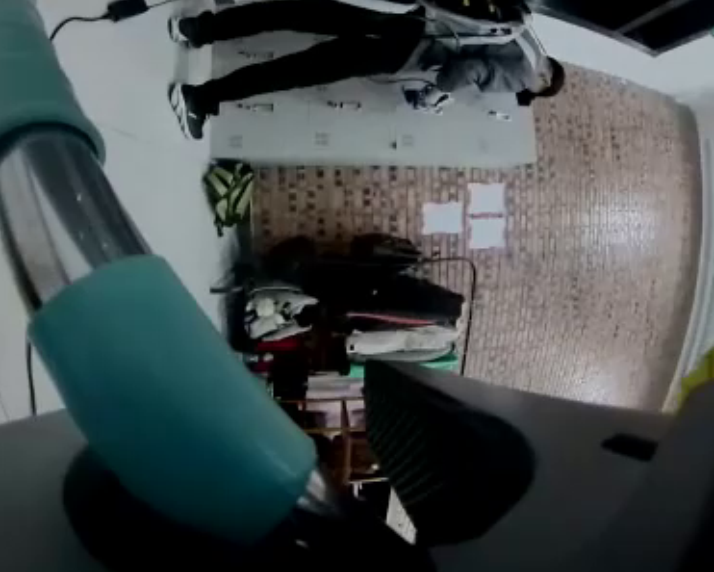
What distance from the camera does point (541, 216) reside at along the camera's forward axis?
5.597ft

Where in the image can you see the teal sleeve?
(170, 386)

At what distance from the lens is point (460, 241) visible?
1672mm

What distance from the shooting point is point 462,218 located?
5.347 ft

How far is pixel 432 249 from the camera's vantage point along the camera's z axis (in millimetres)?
1661

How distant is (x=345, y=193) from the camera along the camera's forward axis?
4.908 feet

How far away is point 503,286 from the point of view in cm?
180.3

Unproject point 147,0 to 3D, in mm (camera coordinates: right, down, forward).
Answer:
(-515, -709, 388)

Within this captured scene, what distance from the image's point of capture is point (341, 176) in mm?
1463

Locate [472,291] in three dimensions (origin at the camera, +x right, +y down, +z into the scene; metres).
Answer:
(0.702, 0.049, 1.777)

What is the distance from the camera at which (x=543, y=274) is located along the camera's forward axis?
1.832 meters

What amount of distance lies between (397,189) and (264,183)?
0.725 m

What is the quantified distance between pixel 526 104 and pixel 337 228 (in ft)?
3.857

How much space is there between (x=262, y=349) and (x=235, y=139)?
41.05 inches

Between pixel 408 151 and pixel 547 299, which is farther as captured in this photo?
pixel 547 299

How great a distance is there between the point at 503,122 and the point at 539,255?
92.8cm

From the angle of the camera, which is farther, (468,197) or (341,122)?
(468,197)

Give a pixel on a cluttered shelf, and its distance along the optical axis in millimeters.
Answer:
(343,291), 1441 millimeters
